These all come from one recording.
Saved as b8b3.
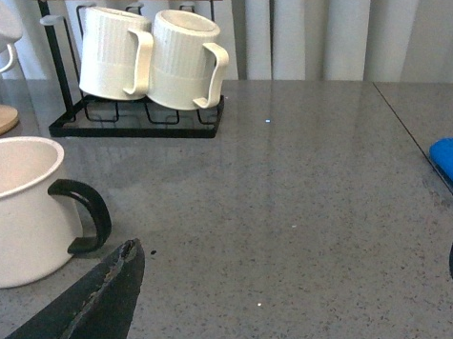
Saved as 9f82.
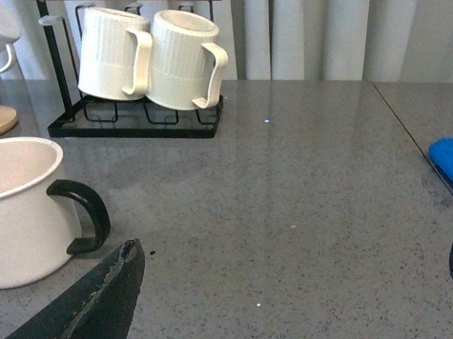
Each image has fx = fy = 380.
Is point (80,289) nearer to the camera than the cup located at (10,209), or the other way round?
point (80,289)

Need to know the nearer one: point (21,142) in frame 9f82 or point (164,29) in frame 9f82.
point (21,142) in frame 9f82

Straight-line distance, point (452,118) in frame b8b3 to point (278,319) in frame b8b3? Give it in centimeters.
approximately 45.6 cm

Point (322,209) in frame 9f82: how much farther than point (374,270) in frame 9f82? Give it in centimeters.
approximately 7.0 cm

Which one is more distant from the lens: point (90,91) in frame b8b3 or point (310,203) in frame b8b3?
point (90,91) in frame b8b3

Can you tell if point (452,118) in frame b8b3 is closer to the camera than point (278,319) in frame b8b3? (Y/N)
N

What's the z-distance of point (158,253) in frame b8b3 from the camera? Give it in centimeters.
approximately 32.9 cm

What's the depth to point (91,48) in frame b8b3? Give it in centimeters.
approximately 45.2 cm

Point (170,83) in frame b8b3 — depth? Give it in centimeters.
approximately 45.1 cm

